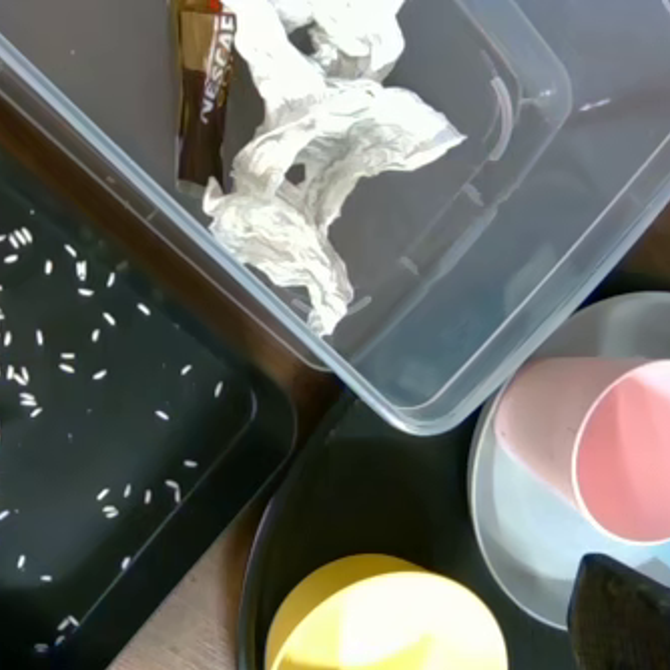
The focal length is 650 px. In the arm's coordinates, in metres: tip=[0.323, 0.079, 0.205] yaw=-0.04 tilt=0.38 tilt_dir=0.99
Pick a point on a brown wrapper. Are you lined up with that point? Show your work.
Brown wrapper: at (207, 41)
Spot straight below the gripper: (165, 374)
Error right in the image ~ 0.015 m
Error up in the image ~ 0.135 m
Image right, in the arm's axes = (cos(yaw), sin(yaw)) = (cos(-0.04), sin(-0.04)) = (0.999, -0.040)
Image up, in the arm's axes = (-sin(yaw), cos(yaw)) = (0.040, 0.999)
Move = error right * image right + error up * image up = 0.015 * (0.999, -0.040) + 0.135 * (0.040, 0.999) = (0.020, 0.134) m
Target = tip + move = (0.323, 0.079) + (0.020, 0.134) = (0.343, 0.213) m
Length of the move = sqrt(0.020**2 + 0.134**2) = 0.135 m
Lined up (within 0.02 m)? 0.135 >= 0.02, so no
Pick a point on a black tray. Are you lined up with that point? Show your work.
Black tray: at (372, 494)
Spot straight below the gripper: (165, 374)
Error right in the image ~ 0.105 m
Error up in the image ~ -0.064 m
Image right, in the arm's axes = (cos(yaw), sin(yaw)) = (cos(-0.04), sin(-0.04)) = (0.999, -0.040)
Image up, in the arm's axes = (-sin(yaw), cos(yaw)) = (0.040, 0.999)
Move = error right * image right + error up * image up = 0.105 * (0.999, -0.040) + (-0.064) * (0.040, 0.999) = (0.102, -0.068) m
Target = tip + move = (0.323, 0.079) + (0.102, -0.068) = (0.425, 0.011) m
Length of the move = sqrt(0.102**2 + (-0.068)**2) = 0.123 m
Lined up (within 0.02 m)? 0.123 >= 0.02, so no
